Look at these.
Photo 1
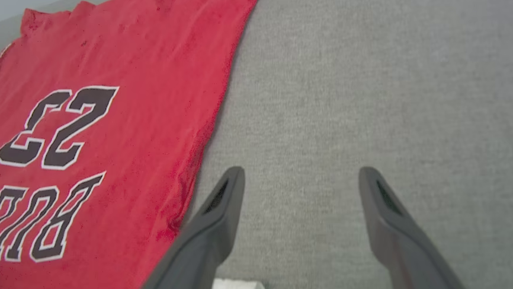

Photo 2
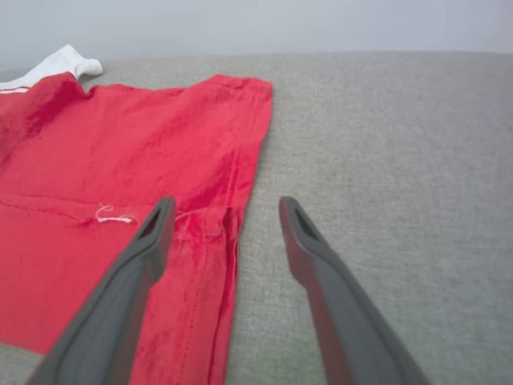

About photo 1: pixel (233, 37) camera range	26 centimetres
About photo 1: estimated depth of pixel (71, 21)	39 centimetres
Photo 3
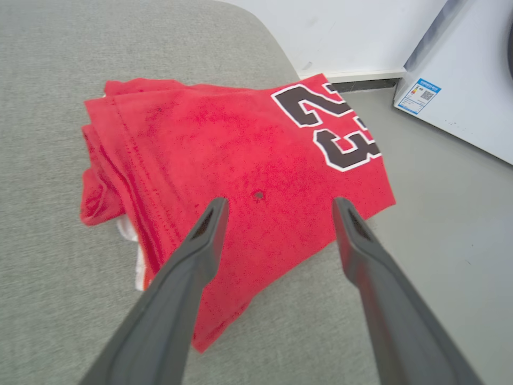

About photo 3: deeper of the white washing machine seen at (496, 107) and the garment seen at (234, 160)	The white washing machine
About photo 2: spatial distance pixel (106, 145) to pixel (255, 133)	13 centimetres
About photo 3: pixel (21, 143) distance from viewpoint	19 centimetres
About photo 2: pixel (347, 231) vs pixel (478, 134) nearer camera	Pixel (347, 231)
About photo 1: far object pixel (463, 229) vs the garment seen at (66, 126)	The garment seen at (66, 126)
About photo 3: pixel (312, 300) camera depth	19 centimetres
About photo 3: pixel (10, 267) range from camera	16 centimetres
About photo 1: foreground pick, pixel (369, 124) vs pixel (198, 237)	Pixel (198, 237)
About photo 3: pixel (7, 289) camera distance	15 centimetres
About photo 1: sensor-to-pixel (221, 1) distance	30 centimetres
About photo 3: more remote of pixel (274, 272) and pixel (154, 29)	Pixel (154, 29)
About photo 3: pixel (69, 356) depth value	15 centimetres
